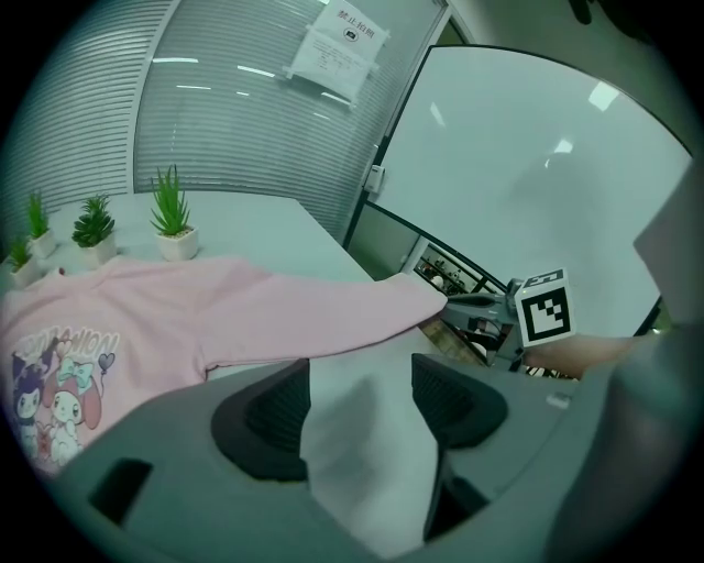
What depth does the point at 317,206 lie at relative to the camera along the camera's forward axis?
2.718ft

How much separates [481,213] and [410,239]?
1.181m

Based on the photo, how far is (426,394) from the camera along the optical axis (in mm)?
71

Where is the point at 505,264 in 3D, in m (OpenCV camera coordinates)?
(0.458, -0.043, 0.413)

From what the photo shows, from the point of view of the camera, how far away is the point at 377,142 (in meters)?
0.749

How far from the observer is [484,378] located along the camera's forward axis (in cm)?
4.4

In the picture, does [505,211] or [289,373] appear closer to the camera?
[289,373]

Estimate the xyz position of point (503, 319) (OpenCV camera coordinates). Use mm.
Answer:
(181, 51, 164)

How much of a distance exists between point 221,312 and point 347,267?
0.754ft

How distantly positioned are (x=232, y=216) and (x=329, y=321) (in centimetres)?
37.5

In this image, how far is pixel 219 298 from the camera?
16.6 cm

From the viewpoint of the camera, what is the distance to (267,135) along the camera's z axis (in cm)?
48.7

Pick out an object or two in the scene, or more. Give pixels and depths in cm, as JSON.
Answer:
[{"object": "sleeve", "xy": [320, 313], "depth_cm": 21.1}]

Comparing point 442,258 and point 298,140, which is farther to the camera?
point 442,258

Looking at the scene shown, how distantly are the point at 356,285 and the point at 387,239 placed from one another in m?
1.209

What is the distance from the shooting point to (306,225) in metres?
0.441

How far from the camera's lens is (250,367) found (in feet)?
0.417

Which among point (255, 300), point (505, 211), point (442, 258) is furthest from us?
point (442, 258)
